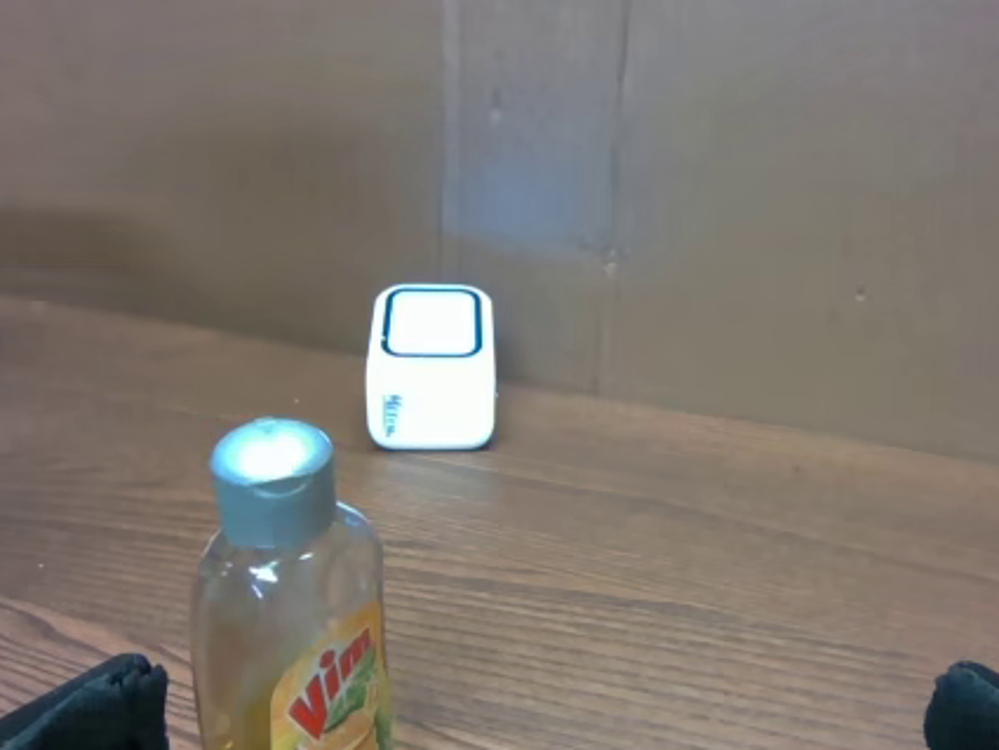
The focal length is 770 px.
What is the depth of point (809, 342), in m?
0.590
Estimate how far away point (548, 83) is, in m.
0.575
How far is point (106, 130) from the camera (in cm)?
71.6
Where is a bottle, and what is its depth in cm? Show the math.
Location: (287, 614)
Endpoints: (193, 640), (380, 627)
Apparent size = √((380 − 193)² + (640 − 627)²) = 187 px
Actual size ≈ 5.3 cm
Distance from the camera = focal length × actual size ÷ apparent size = 770 × 5.3 ÷ 187 = 21.8 cm
